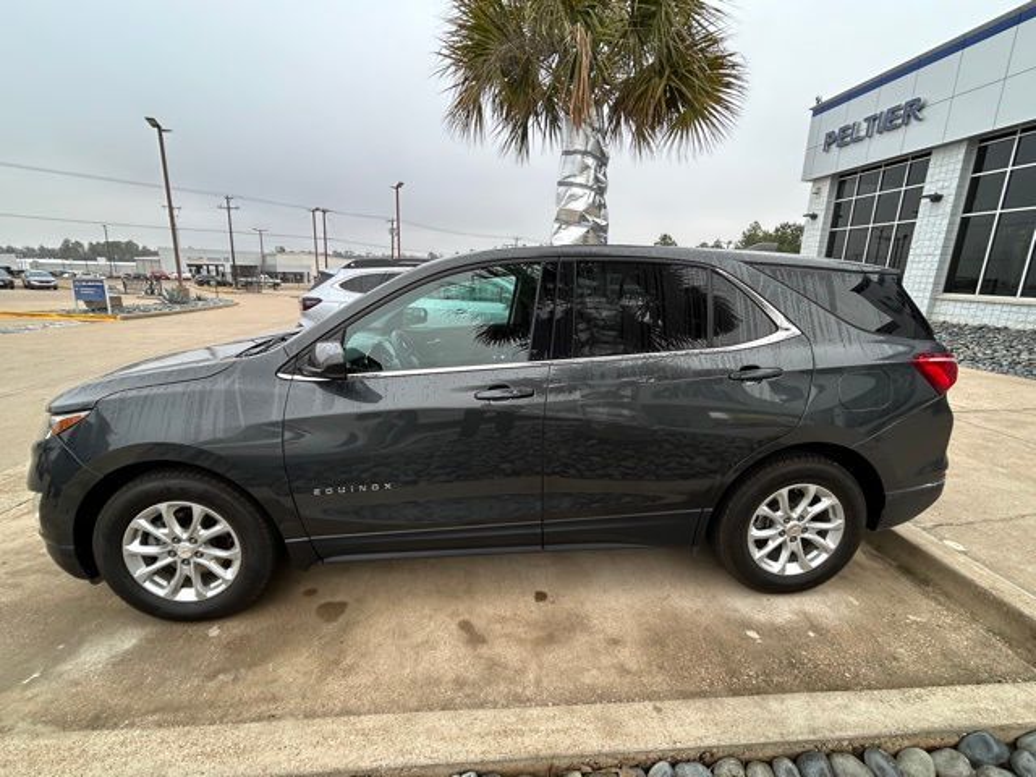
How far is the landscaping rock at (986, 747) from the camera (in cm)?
172.6
